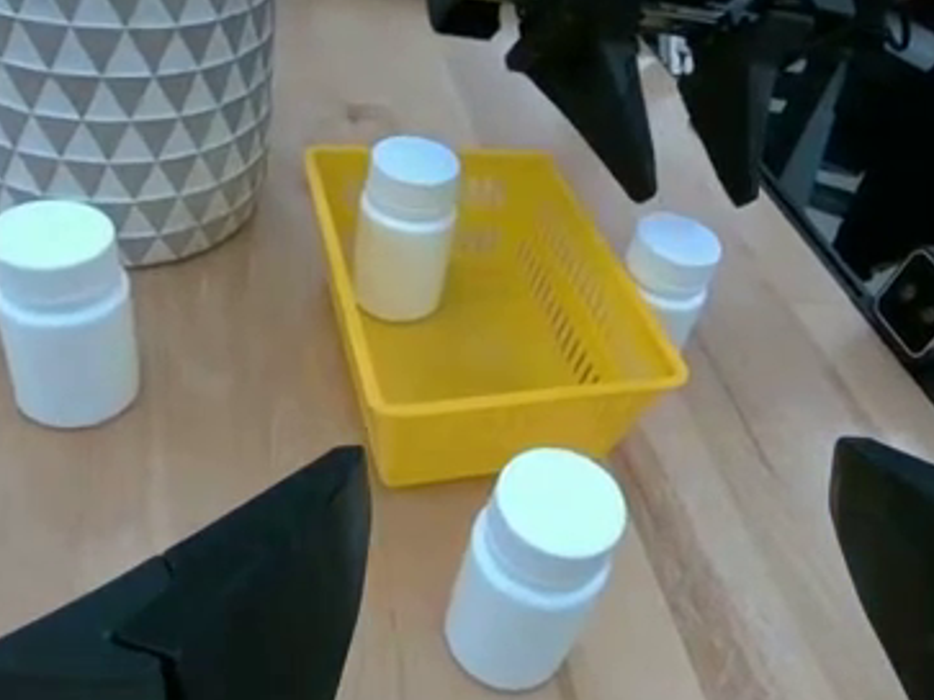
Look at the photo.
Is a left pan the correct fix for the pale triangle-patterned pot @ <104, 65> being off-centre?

Yes.

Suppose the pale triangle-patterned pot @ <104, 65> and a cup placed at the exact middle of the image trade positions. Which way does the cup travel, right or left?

Left.

